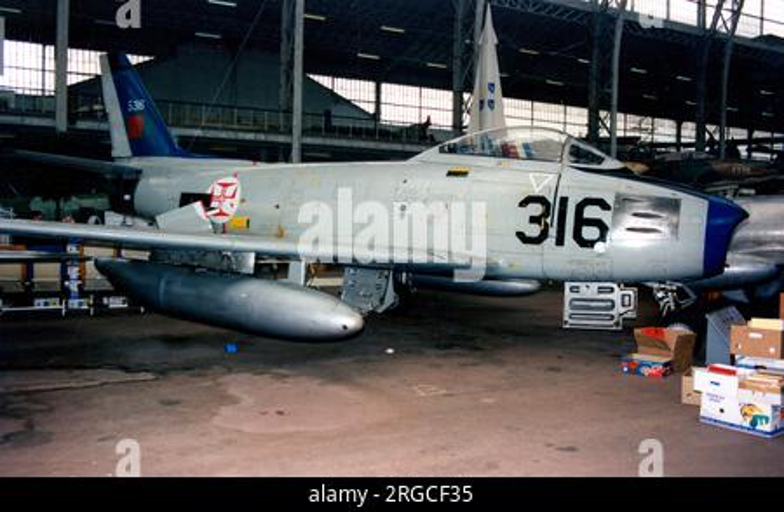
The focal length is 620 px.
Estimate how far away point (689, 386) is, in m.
5.568
